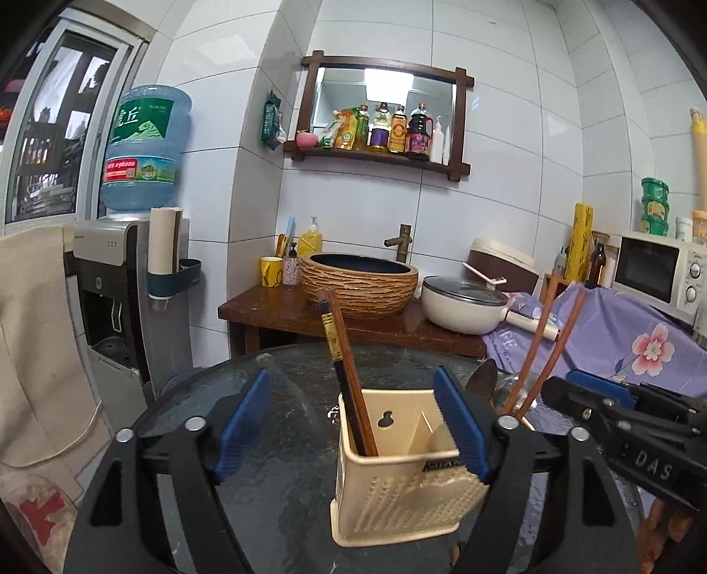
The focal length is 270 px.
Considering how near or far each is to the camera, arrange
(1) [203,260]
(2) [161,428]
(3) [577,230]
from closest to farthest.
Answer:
(2) [161,428] → (1) [203,260] → (3) [577,230]

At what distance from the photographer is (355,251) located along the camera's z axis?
3.722 feet

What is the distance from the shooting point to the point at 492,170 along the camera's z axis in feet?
3.25

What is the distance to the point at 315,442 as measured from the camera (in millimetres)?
324

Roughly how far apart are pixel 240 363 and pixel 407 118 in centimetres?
104.0

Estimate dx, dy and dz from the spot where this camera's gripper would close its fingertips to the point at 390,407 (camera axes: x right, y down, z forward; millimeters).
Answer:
(31, 54, 73)

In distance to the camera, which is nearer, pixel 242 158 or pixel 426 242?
pixel 242 158

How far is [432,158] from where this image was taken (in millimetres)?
932

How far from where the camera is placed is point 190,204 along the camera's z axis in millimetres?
726

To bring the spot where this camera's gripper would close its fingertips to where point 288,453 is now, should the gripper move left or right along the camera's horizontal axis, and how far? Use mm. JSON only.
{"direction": "left", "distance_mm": 81}

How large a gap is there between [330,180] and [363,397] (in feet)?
3.41

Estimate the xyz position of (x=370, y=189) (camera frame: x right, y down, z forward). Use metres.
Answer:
(0.070, -0.447, 1.062)

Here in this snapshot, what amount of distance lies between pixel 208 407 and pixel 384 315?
22.28 inches

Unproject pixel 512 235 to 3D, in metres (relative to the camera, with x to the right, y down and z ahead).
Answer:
(0.724, -0.282, 1.059)

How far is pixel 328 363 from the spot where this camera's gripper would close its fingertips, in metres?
0.42

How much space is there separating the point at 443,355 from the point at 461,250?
63.2 centimetres

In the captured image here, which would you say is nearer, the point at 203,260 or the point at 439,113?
the point at 203,260

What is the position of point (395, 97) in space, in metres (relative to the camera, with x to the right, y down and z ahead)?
(0.184, -0.873, 0.942)

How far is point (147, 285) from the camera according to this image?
0.57 m

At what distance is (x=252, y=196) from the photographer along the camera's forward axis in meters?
0.85

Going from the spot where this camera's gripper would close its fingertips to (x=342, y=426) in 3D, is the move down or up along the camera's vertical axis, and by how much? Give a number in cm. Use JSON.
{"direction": "down", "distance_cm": 4.7}

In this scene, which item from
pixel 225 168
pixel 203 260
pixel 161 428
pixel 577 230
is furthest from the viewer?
pixel 577 230

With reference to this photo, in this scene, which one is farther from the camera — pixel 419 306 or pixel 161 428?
pixel 419 306

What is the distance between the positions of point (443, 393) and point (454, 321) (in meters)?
0.68

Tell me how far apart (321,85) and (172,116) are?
72.0cm

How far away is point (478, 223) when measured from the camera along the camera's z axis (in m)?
1.06

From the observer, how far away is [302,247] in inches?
41.88
